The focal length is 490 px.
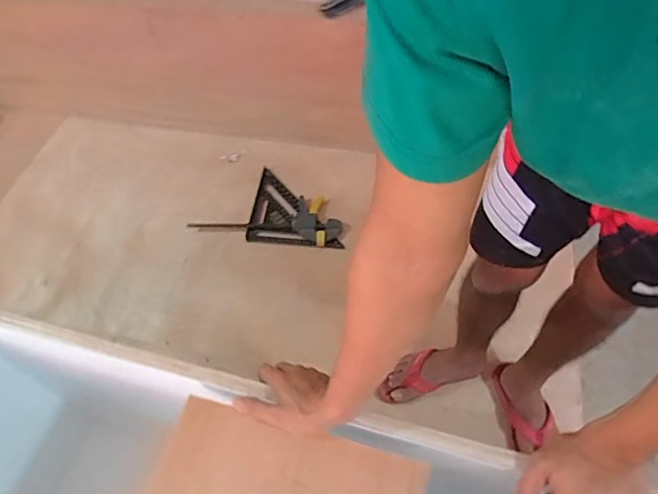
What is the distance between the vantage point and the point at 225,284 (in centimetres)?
142.8

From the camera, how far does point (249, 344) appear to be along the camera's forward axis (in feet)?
4.300

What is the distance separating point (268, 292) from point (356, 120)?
0.652 m

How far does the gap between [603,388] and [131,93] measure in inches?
74.06

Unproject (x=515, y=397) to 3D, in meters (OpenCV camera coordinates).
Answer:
(0.420, 0.340, 1.116)

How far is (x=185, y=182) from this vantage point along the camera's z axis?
1.702 meters

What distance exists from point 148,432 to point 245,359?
0.286 m

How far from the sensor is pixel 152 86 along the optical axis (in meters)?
1.582

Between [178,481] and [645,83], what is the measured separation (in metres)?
0.579

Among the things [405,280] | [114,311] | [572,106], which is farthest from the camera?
[114,311]

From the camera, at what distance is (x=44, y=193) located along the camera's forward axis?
5.357ft

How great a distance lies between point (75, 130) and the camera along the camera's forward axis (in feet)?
5.664

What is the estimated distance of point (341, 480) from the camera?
0.547m

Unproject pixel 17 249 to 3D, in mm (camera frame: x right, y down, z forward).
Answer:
(-983, 7, 1515)

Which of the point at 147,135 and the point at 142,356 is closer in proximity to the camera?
the point at 142,356

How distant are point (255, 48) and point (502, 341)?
43.81 inches

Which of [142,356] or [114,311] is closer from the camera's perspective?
[142,356]

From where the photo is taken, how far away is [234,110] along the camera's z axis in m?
1.662

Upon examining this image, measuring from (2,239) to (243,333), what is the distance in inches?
33.91

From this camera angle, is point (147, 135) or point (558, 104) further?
point (147, 135)

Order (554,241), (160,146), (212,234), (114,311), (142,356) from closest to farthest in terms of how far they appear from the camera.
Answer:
(142,356) → (554,241) → (114,311) → (212,234) → (160,146)

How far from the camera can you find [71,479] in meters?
1.044

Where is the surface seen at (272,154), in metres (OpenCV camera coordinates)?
(-0.198, -0.321, 1.700)
